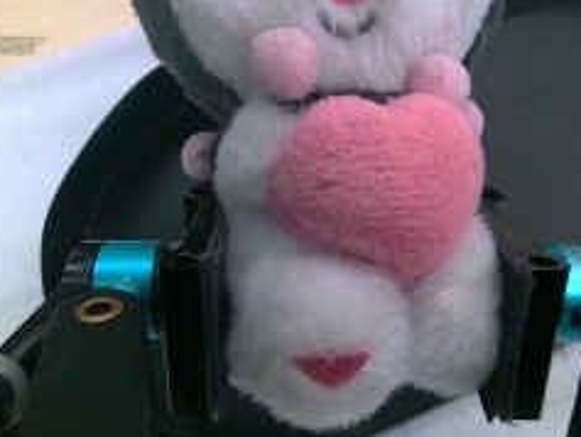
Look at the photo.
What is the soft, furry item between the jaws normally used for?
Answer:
It is normally used for cuddling, playing with or decoration.
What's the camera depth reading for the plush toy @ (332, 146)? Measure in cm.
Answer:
~5.7 cm
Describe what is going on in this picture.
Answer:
A fluffy white and grey plush toy with a pink heart on its front sits between two black gripper jaws with bright blue metal parts. Behind it is a dark, rounded object resting on a white surface. The top of the toy's head is out of view.
